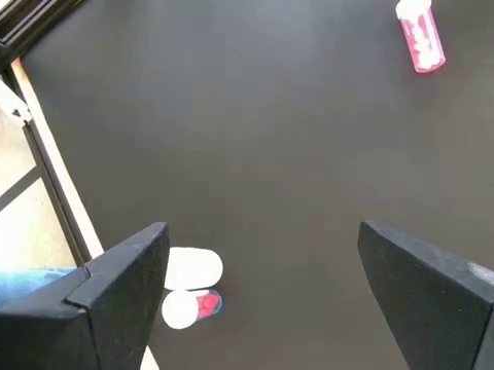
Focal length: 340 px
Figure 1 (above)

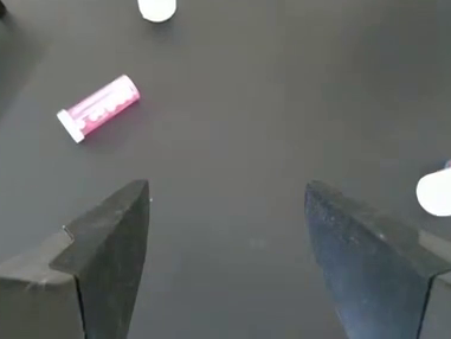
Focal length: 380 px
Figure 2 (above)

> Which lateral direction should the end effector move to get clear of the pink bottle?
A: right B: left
A
